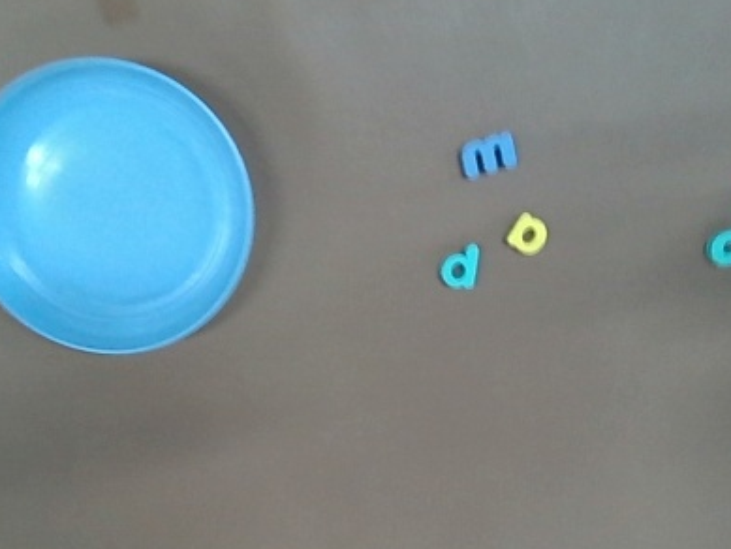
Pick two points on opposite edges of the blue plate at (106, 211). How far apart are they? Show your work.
Real size ≈ 19.8 cm
Edges: (104, 59), (104, 352)
Size in pixels = 352 − 59 = 293 px
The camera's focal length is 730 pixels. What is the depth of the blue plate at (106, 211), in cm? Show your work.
Distance = focal length × real size ÷ size in pixels = 730 × 19.8 ÷ 293 = 49.3 cm
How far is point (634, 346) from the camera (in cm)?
55.4
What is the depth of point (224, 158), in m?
0.49
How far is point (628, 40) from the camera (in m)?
0.49
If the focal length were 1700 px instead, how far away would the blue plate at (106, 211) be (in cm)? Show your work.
Distance = focal length × real size ÷ size in pixels = 1700 × 19.8 ÷ 293 = 114.9 cm
